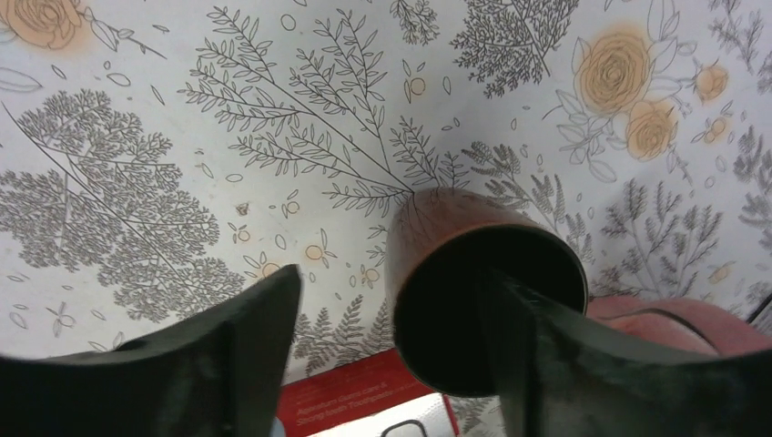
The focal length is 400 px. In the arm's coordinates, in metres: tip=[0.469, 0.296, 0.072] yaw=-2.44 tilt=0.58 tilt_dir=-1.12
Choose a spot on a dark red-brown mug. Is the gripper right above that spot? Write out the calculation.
Dark red-brown mug: at (457, 232)
Going straight down, the gripper lands at: (370, 224)
Offset right in the picture ~ 0.016 m
Offset up in the picture ~ 0.025 m, after correcting for the viewing angle (in raw pixels, the point is below the landing spot)
Picture right, in the arm's axes = (cos(yaw), sin(yaw)) = (cos(-2.44), sin(-2.44)) = (-0.764, -0.645)
Picture up, in the arm's axes = (-sin(yaw), cos(yaw)) = (0.645, -0.764)
Move = offset right * picture right + offset up * picture up = 0.016 * (-0.764, -0.645) + 0.025 * (0.645, -0.764) = (0.004, -0.029) m
Goal = tip + move = (0.469, 0.296) + (0.004, -0.029) = (0.473, 0.267) m
Length of the move = sqrt(0.004**2 + (-0.029)**2) = 0.029 m
Lined up (within 0.02 m)? 0.029 >= 0.02, so no
